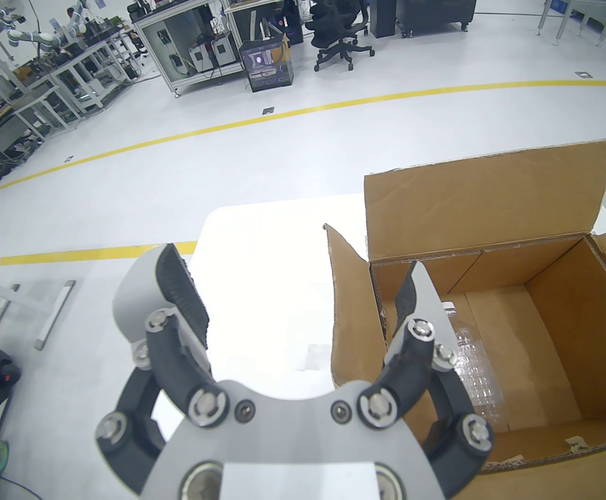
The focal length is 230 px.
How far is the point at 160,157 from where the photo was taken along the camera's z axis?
218.1 centimetres

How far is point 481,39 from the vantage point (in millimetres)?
2307

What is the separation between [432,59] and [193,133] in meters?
2.611

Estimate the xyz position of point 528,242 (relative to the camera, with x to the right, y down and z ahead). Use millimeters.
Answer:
(310, -15, 282)

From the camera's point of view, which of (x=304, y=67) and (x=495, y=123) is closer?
(x=495, y=123)

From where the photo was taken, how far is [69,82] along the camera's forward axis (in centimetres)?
328.0

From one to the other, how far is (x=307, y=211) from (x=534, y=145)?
184.9cm

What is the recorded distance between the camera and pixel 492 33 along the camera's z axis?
2356 mm

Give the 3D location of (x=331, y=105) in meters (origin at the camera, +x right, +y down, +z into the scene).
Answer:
(0.343, -1.375, 2.069)

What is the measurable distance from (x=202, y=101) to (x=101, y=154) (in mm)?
1359

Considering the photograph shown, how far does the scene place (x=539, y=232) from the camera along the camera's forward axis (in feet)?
0.902

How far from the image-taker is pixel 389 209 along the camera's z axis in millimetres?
281

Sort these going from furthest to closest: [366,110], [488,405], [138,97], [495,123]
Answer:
[138,97]
[366,110]
[495,123]
[488,405]

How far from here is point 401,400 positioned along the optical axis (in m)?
0.066

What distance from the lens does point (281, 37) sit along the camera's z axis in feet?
7.195

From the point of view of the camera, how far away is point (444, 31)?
255.8 centimetres

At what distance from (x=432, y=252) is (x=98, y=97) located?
5241 millimetres

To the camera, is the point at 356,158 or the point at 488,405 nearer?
the point at 488,405

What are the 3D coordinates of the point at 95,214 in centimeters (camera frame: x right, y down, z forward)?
(-174.4, -33.7, 190.3)

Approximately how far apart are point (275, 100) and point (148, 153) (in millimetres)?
1433

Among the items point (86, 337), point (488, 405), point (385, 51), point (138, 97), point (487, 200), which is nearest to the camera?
point (487, 200)

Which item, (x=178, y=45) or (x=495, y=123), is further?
(x=178, y=45)

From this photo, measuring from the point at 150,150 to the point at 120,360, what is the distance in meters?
2.087
